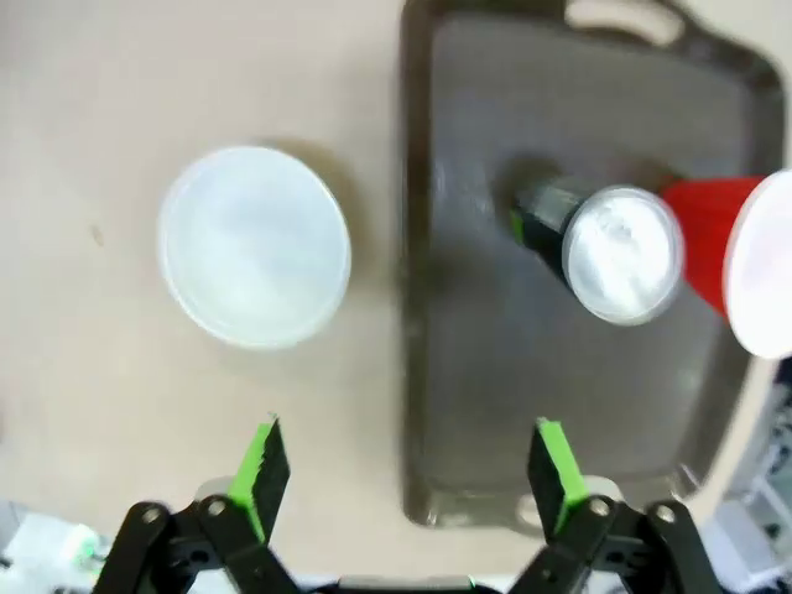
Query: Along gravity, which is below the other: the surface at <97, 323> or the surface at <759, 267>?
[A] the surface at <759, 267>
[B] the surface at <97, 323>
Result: B
